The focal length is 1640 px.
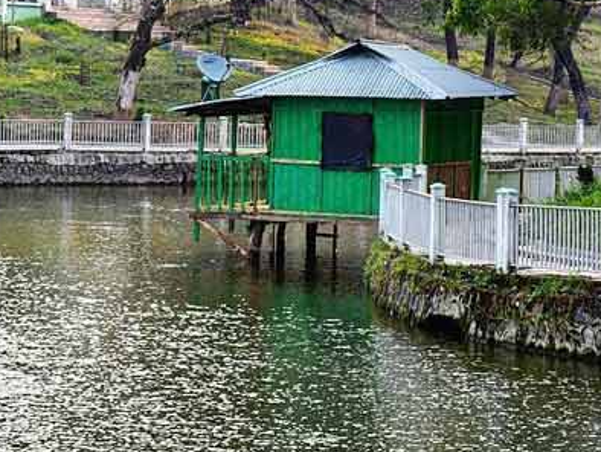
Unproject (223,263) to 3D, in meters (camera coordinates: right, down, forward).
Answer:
(-1.43, 0.69, 30.93)

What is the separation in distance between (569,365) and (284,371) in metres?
3.55

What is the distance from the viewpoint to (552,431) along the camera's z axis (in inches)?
677

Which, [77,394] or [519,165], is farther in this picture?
[519,165]

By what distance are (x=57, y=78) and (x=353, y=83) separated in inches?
1213

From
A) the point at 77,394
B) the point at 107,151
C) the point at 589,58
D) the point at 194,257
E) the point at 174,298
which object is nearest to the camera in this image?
the point at 77,394

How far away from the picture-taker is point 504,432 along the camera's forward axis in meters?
17.2

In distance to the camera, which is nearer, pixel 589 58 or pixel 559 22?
pixel 559 22

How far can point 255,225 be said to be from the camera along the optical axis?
102 ft

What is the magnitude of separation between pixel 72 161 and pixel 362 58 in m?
18.6

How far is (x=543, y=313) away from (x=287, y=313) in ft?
17.3

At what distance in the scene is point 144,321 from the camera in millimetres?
24301

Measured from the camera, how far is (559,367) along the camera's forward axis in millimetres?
20373

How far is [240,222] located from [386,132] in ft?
32.6

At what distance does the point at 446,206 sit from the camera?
2333 centimetres

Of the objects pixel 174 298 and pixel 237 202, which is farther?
pixel 237 202

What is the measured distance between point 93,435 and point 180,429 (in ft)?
2.97

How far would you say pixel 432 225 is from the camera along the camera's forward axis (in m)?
23.5

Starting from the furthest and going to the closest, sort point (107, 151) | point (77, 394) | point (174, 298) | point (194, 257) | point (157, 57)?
1. point (157, 57)
2. point (107, 151)
3. point (194, 257)
4. point (174, 298)
5. point (77, 394)

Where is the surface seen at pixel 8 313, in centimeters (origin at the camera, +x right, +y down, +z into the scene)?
(-429, 128, 2473)

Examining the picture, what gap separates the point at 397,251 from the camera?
83.5ft

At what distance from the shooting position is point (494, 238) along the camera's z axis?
22248 mm

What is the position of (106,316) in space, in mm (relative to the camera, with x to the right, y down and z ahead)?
(-2865, 1334, 24688)
